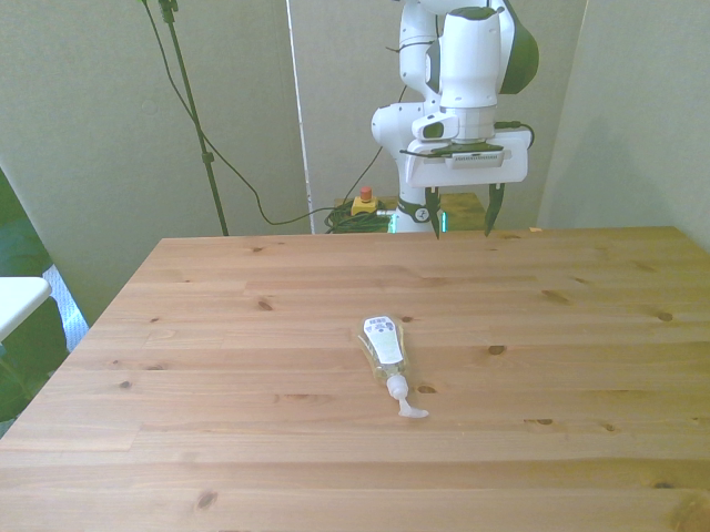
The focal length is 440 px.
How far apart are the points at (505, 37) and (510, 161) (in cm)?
19.4
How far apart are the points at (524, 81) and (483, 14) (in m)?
0.150
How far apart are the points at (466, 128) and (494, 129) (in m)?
0.049
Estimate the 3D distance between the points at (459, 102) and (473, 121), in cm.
3.4
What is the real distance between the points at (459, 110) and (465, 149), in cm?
6.0
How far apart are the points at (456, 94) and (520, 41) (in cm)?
15.3
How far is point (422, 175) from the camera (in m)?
0.712
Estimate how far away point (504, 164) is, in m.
0.700
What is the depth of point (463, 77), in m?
0.621
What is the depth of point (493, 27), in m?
0.597
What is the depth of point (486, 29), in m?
0.594
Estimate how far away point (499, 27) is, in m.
0.607
